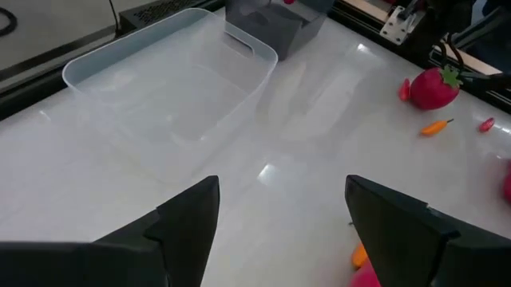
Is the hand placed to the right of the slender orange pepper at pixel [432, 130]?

no

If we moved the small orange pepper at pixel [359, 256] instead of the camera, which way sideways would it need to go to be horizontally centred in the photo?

left

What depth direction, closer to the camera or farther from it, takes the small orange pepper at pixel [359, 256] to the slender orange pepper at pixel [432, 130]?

farther

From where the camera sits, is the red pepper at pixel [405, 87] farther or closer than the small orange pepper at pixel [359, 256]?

farther

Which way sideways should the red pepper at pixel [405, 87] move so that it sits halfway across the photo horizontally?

left

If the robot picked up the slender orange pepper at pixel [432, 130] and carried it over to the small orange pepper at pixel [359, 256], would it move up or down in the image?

down

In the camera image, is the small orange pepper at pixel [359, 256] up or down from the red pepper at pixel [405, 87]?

down

